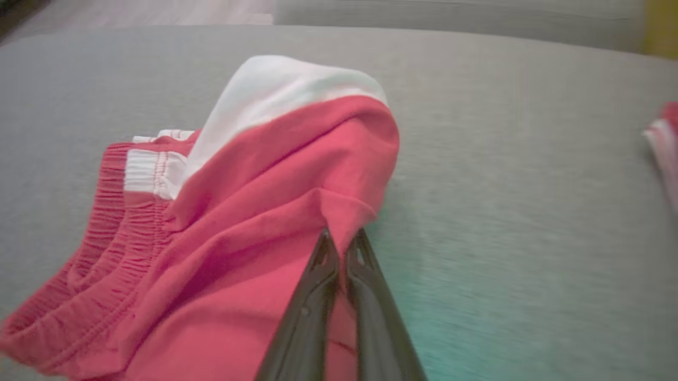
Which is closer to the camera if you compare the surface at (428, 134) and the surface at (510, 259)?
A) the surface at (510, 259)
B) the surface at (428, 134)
A) the surface at (510, 259)
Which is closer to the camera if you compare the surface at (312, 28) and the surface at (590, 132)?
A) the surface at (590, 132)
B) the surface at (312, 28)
A) the surface at (590, 132)
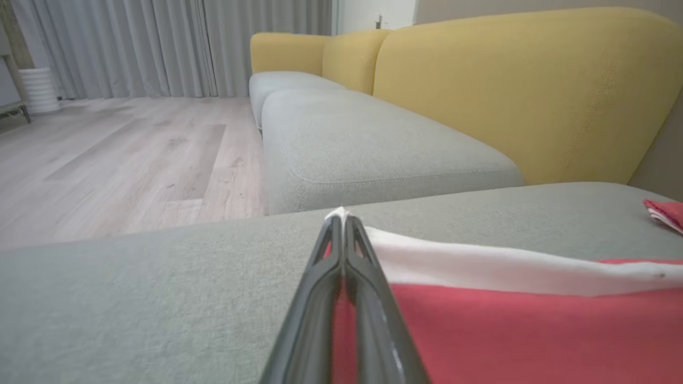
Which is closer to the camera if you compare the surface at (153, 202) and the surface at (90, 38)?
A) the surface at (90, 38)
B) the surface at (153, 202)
B) the surface at (153, 202)
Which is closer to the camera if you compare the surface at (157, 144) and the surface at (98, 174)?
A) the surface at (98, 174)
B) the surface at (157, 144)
A) the surface at (98, 174)
